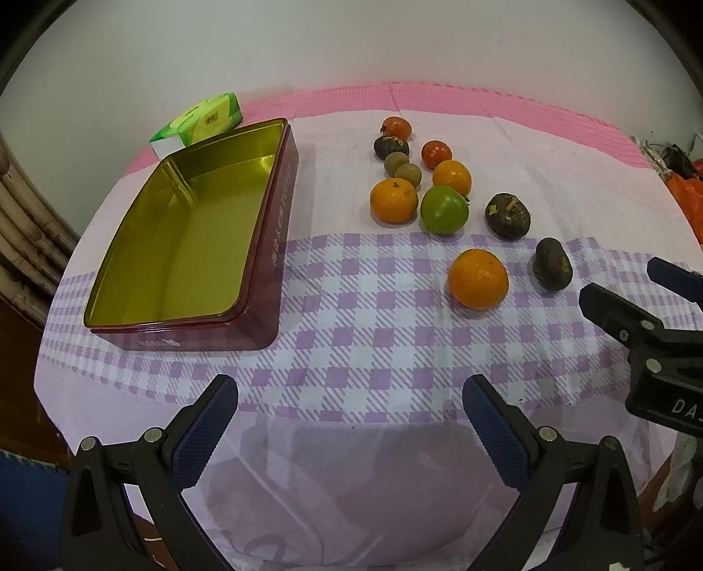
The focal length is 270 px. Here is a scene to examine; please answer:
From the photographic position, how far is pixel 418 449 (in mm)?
133

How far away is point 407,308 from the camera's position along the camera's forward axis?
0.175 m

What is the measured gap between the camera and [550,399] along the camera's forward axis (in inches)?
5.25

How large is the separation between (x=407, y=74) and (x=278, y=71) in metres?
0.241

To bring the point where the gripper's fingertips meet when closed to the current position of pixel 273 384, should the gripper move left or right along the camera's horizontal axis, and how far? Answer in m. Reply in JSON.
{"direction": "left", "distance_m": 0.048}

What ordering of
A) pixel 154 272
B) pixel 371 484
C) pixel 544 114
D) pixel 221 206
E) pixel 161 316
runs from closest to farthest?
1. pixel 371 484
2. pixel 161 316
3. pixel 154 272
4. pixel 221 206
5. pixel 544 114

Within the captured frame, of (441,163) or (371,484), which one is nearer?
(371,484)

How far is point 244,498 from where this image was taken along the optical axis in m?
0.125

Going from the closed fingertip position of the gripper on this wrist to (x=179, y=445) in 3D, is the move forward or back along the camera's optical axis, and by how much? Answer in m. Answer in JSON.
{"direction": "back", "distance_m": 0.071}

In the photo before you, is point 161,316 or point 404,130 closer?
point 161,316

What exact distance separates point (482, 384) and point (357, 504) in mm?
100

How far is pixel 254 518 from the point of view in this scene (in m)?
0.119

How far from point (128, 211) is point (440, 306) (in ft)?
0.994

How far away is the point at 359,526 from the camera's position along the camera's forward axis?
0.114 m

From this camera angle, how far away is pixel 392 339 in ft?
0.544

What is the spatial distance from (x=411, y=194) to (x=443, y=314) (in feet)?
0.306

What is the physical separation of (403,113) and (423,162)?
0.141 m

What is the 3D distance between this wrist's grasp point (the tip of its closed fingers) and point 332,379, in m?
0.033

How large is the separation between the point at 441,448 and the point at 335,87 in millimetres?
545

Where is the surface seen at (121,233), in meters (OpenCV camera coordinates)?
(-0.225, -0.064, 0.189)

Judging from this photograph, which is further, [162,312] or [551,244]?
[162,312]

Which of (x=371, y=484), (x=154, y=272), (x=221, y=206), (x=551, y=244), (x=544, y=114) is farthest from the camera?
(x=544, y=114)

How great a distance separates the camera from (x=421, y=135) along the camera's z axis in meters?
0.277

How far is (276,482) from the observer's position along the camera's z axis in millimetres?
130

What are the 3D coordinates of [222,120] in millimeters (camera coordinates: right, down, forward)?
(-203, -283, 327)

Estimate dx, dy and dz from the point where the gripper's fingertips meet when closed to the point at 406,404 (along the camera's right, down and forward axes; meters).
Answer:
(0.033, 0.027, 0.016)

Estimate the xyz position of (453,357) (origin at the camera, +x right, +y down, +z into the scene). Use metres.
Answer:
(0.064, 0.036, 0.156)
